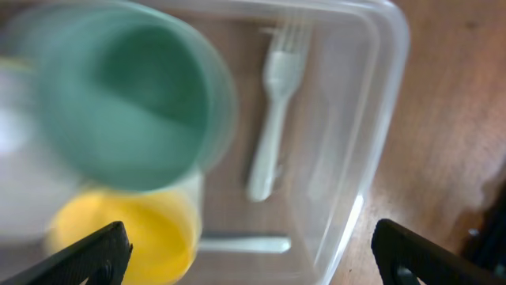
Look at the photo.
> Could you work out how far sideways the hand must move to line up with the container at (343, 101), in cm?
Approximately 7.5 cm right.
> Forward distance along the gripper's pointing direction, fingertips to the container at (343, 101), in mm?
136 mm more.
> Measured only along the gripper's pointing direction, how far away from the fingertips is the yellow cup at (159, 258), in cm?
The yellow cup at (159, 258): 3.8 cm.
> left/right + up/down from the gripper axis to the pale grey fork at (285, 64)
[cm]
The gripper should go 2.5 cm right and 4.0 cm up.
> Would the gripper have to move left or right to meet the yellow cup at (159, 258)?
For the yellow cup at (159, 258), it's left.
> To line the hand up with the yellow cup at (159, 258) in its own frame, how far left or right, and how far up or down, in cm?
Aligning the claw with the yellow cup at (159, 258) in the gripper frame takes 5.7 cm left and 5.9 cm down.
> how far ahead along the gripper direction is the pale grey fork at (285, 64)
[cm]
13.1 cm forward.
